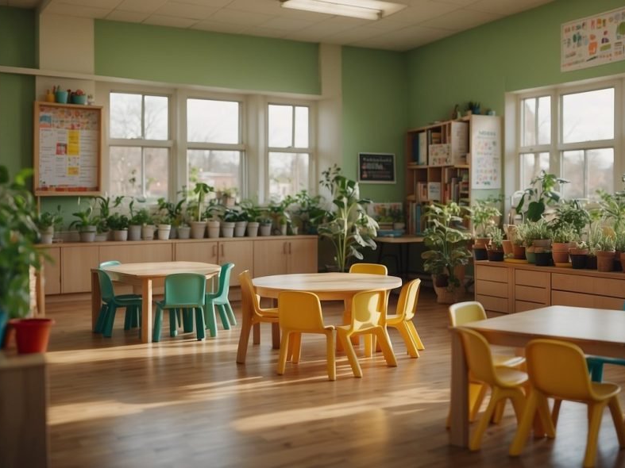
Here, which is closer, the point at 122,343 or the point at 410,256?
the point at 122,343

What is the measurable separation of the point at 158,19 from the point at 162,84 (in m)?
0.84

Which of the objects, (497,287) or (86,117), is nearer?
(497,287)

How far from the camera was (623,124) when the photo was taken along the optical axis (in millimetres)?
7556

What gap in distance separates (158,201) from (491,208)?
13.7 ft

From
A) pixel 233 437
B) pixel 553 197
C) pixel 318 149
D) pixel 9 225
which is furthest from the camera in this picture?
pixel 318 149

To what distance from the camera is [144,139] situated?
9509mm

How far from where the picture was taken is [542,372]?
3409mm

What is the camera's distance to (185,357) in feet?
19.5

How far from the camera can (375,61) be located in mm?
10455

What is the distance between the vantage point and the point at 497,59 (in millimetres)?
8840

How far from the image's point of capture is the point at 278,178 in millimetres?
10367

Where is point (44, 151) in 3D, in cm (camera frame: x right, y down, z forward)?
(-315, -97, 872)

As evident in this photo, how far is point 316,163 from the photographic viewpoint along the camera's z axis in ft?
34.8

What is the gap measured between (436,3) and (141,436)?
598cm

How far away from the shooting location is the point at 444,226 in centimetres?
867

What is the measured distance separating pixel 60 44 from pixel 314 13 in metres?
2.98

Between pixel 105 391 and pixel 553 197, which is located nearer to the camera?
pixel 105 391

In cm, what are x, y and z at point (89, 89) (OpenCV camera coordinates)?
(-269, -175, 891)

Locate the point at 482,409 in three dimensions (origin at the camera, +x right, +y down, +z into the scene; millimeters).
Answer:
(1050, 1087, 4451)

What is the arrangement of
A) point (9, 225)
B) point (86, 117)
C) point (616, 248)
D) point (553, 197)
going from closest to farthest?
point (9, 225)
point (616, 248)
point (553, 197)
point (86, 117)

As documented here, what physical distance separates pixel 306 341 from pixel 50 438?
302 centimetres

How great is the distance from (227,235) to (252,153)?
53.4 inches
